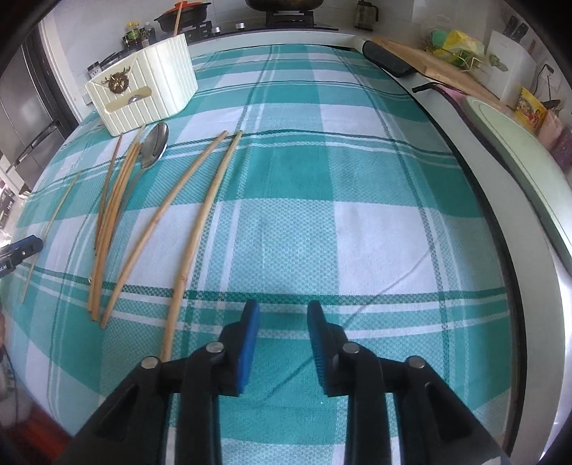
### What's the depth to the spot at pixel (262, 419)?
10.1 cm

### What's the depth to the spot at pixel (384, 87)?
28.9 cm

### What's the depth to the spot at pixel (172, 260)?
15.3 cm

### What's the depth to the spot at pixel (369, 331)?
12.3 cm

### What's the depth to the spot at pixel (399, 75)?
25.1 cm

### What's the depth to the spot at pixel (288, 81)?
29.3 cm

